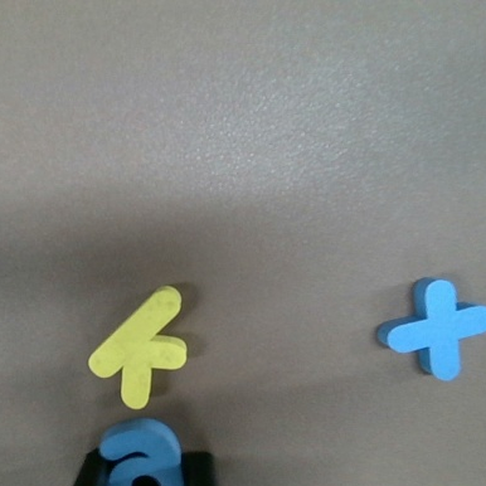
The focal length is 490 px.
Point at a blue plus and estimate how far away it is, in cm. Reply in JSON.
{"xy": [443, 320], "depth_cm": 13.7}
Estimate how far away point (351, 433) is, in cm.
15.1
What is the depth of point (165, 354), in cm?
14.0
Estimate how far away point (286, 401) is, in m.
0.150
